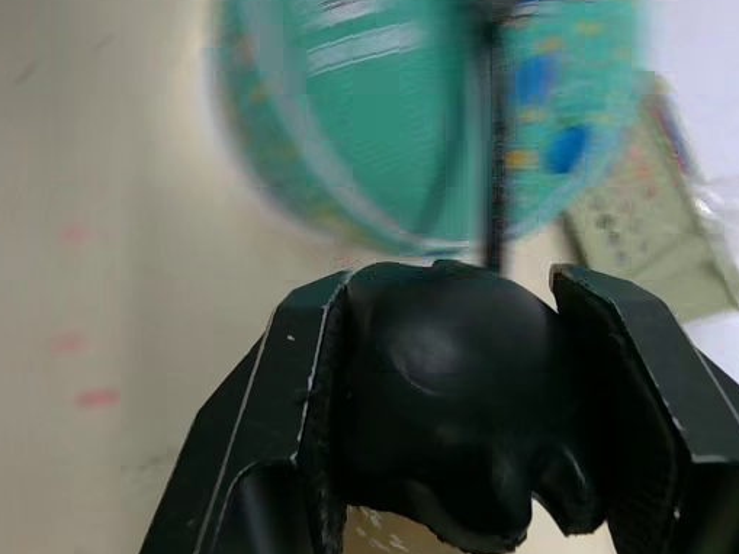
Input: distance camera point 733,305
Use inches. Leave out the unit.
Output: 18.0
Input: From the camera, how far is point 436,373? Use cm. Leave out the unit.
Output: 7.1
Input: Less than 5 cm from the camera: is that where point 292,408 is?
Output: No
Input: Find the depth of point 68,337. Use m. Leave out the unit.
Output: 0.170
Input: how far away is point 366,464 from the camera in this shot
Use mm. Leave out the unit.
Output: 70
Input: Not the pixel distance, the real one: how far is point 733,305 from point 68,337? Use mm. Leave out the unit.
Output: 486
